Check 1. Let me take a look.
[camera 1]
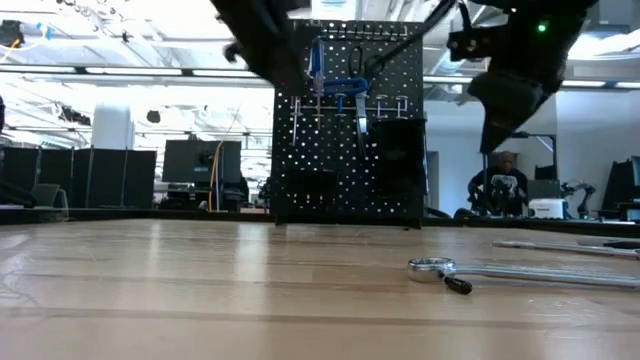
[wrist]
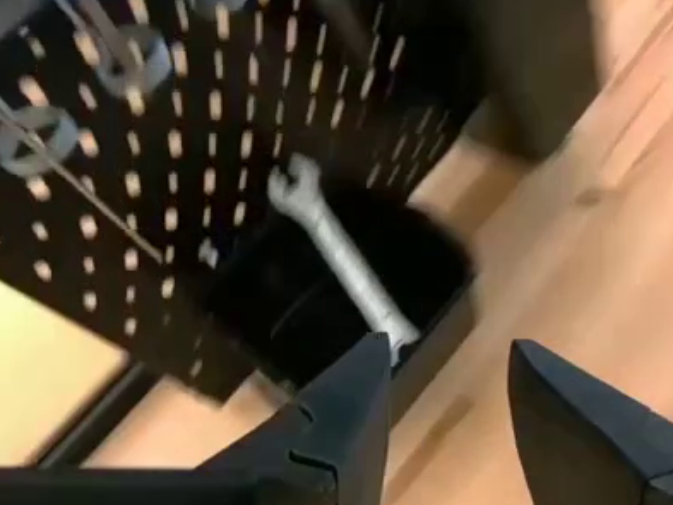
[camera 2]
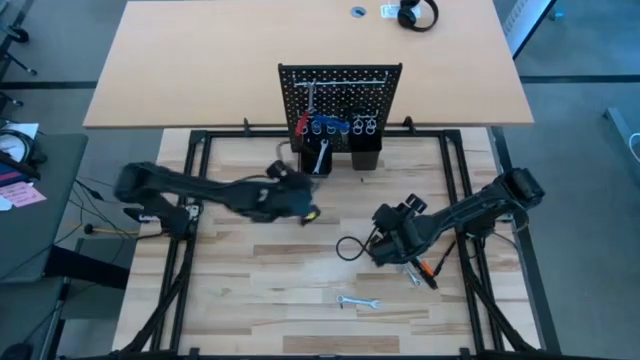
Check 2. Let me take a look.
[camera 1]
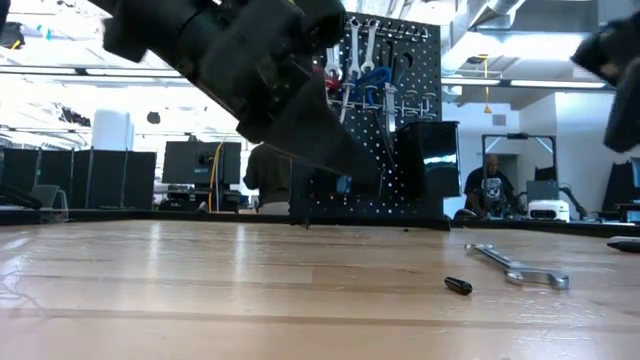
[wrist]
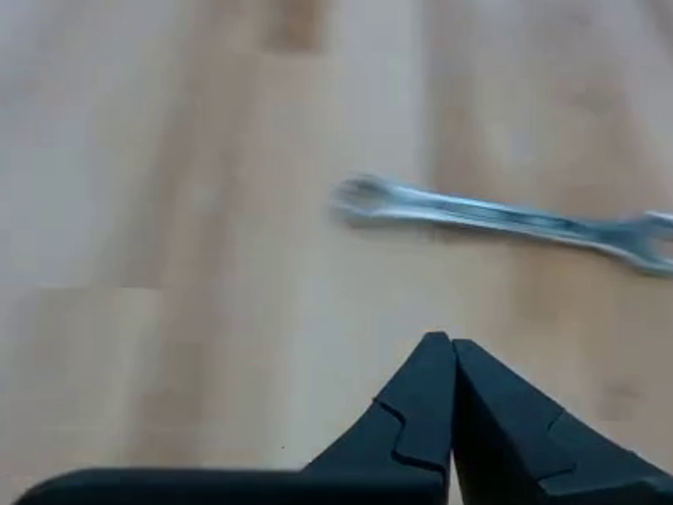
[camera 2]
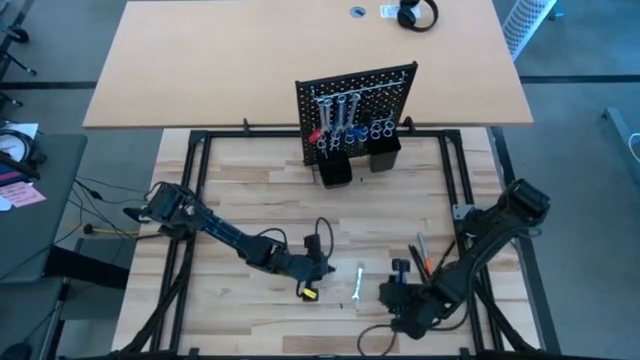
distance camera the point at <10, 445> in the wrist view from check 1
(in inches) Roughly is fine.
Estimated at 17 in.
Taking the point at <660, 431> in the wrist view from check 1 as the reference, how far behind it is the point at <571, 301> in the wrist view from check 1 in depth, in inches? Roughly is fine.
10 in farther.
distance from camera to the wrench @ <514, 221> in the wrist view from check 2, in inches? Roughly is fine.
Estimated at 7 in.
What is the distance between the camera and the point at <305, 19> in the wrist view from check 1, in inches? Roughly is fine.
About 10 in from the camera.
